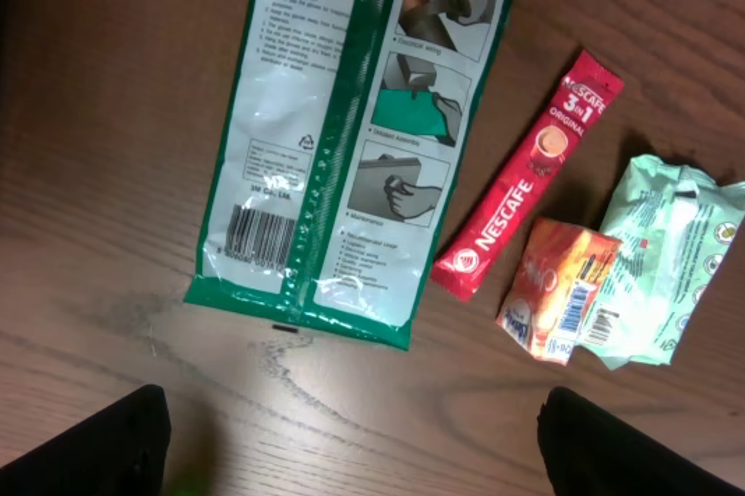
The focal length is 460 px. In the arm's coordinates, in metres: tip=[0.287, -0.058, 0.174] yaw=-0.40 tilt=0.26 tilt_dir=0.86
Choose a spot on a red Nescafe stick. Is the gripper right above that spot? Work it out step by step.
Red Nescafe stick: at (590, 88)
Spot straight below the gripper: (325, 250)
Error right in the picture ≈ 0.151 m
Error up in the picture ≈ 0.092 m
Picture right, in the arm's axes = (cos(yaw), sin(yaw)) = (cos(-0.40), sin(-0.40)) = (0.921, -0.389)
Picture up, in the arm's axes = (-sin(yaw), cos(yaw)) = (0.389, 0.921)
Move = error right × picture right + error up × picture up = 0.151 × (0.921, -0.389) + 0.092 × (0.389, 0.921) = (0.175, 0.026) m
Goal = tip + move = (0.287, -0.058) + (0.175, 0.026) = (0.462, -0.032) m
Length of the move = √(0.175² + 0.026²) = 0.177 m
Lined up (within 0.02 m)? 0.177 ≥ 0.02, so no
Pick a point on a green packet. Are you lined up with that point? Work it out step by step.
Green packet: at (674, 216)
Spot straight below the gripper: (325, 250)
Error right in the picture ≈ 0.203 m
Error up in the picture ≈ 0.021 m
Picture right, in the arm's axes = (cos(yaw), sin(yaw)) = (cos(-0.40), sin(-0.40)) = (0.921, -0.389)
Picture up, in the arm's axes = (-sin(yaw), cos(yaw)) = (0.389, 0.921)
Move = error right × picture right + error up × picture up = 0.203 × (0.921, -0.389) + 0.021 × (0.389, 0.921) = (0.195, -0.060) m
Goal = tip + move = (0.287, -0.058) + (0.195, -0.060) = (0.482, -0.118) m
Length of the move = √(0.195² + (-0.060)²) = 0.204 m
Lined up (within 0.02 m)? 0.204 ≥ 0.02, so no
